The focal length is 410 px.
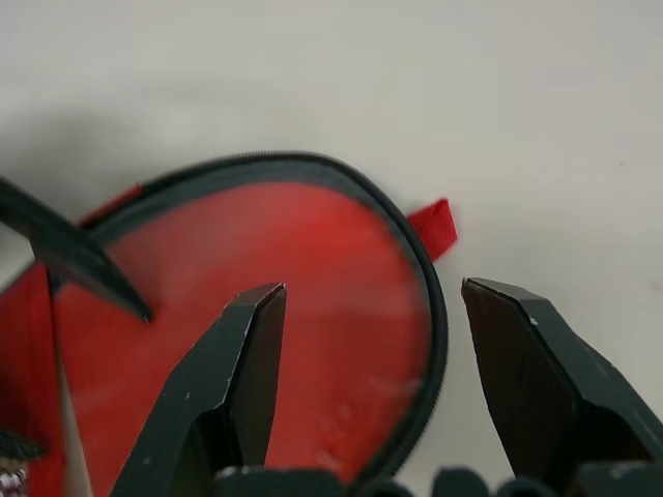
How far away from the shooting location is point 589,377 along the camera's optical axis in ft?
0.202

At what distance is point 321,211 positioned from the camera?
185mm

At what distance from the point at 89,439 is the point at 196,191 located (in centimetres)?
11.5

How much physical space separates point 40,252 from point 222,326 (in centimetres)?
11.9

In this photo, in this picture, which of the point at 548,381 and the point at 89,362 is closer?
the point at 548,381

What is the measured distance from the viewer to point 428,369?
0.141m

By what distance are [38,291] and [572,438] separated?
0.666 ft

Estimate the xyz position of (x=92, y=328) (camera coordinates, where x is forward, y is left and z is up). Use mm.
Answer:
(173, 99, -34)

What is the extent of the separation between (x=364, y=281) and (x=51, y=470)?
13.9 cm

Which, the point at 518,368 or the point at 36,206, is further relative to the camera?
the point at 36,206

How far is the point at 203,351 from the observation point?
0.224ft

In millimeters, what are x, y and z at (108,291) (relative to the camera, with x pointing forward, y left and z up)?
(157, 84, -16)

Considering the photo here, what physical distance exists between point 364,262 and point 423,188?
0.059m

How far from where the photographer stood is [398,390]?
0.140 metres

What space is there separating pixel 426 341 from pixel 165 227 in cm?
12.9

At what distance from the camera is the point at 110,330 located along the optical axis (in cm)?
17.2

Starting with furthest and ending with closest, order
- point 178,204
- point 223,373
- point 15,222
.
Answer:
point 178,204 > point 15,222 > point 223,373

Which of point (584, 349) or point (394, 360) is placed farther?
point (394, 360)

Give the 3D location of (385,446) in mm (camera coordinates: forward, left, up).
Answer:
(133, -19, -64)

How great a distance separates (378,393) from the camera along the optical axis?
5.52 inches

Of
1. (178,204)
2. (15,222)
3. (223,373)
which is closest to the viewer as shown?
(223,373)

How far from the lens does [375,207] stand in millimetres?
181

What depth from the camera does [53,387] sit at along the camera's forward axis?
16.5cm
